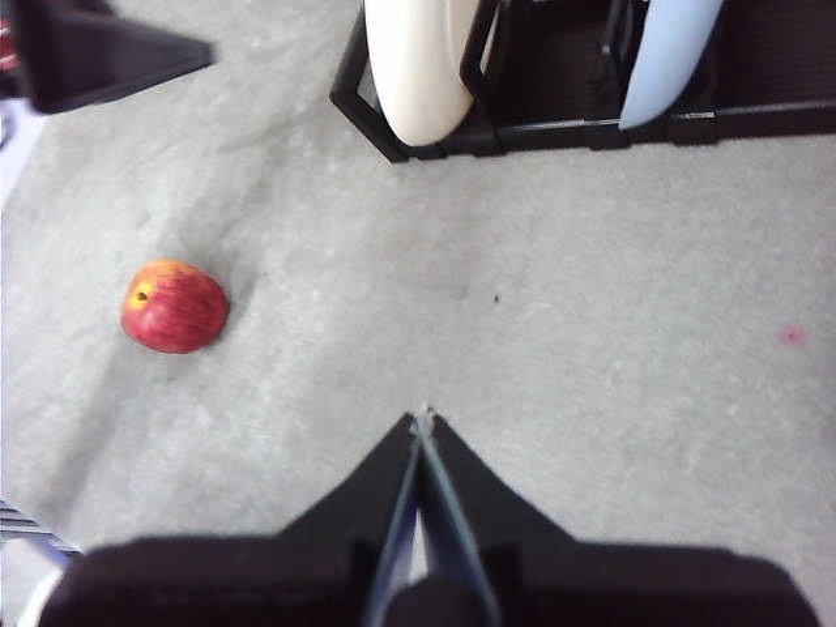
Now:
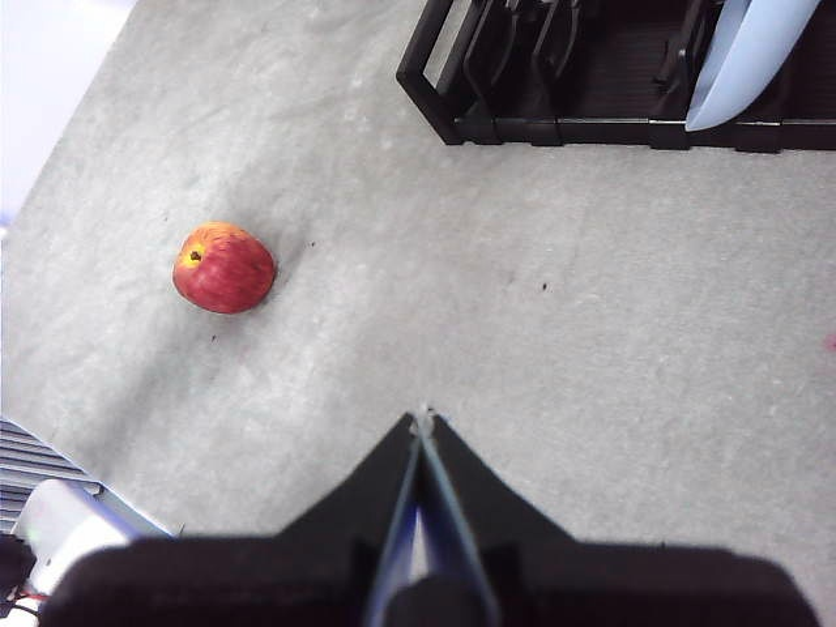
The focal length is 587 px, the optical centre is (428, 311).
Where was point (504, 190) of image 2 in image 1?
[451, 203]
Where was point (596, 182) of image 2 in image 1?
[540, 188]
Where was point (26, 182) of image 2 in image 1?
out of view
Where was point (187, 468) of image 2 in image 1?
[149, 518]
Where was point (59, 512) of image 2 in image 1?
[23, 571]
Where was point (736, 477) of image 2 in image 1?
[701, 483]
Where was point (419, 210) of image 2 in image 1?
[369, 231]
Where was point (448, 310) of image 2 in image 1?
[403, 331]
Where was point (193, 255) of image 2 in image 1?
[140, 295]
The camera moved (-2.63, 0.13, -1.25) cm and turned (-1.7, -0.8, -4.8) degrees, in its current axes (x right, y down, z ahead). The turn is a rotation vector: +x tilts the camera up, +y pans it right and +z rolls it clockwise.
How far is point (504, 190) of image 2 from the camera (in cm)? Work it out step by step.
Match in image 1: (451, 203)
Lens distortion: small
With the camera's turn undone = (451, 203) rotated by (1.7, 0.8, 4.8) degrees = (469, 187)
Shift in x = 469 − 504 = -35 px
Pixels from centre = 469 − 428 = 41 px
Depth = (focal length × move right − pixels from centre × move ahead) ÷ shift = (587 × (-2.63) − 41 × (-1.25)) ÷ (-35) = (-1543.81 − (-51.25)) ÷ (-35) = -1492.56 ÷ (-35) = 42.6 cm
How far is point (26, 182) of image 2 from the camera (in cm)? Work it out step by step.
Match in image 1: out of view, so can't triangulate
Depth ≈ 83.0 cm
